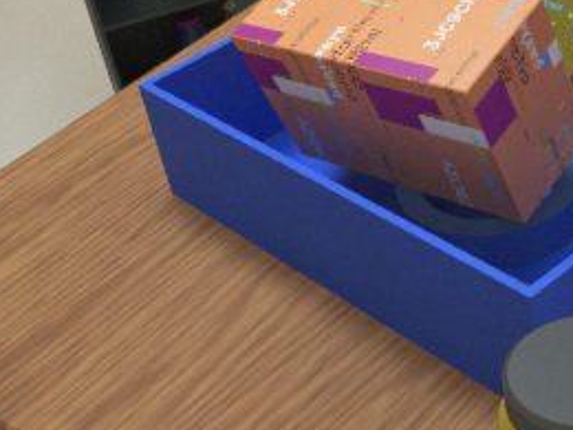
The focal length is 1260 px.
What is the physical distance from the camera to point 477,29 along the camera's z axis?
59.4 cm

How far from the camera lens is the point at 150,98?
724 mm

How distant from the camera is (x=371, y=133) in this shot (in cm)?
66.0

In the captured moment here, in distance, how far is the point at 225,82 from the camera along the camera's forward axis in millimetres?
760

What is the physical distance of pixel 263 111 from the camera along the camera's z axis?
2.579 feet

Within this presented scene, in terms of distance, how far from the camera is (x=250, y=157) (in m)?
0.662

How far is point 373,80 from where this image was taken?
615 mm
